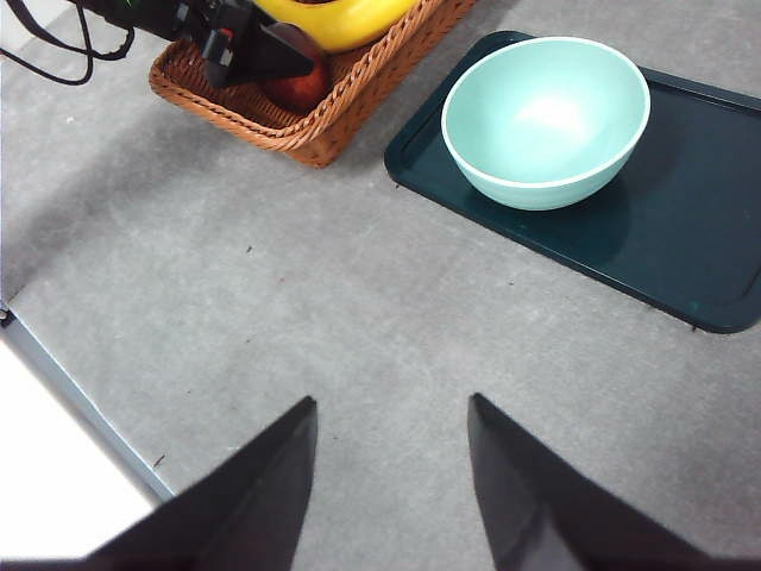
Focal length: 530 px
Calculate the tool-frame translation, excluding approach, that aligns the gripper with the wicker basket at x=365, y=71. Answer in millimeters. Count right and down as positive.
(-17, -74)
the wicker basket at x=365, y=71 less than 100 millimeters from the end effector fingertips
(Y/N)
N
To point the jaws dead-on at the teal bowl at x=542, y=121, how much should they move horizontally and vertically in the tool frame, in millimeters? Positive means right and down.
(106, -42)
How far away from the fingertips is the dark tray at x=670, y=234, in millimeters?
269
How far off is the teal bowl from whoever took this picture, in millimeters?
374
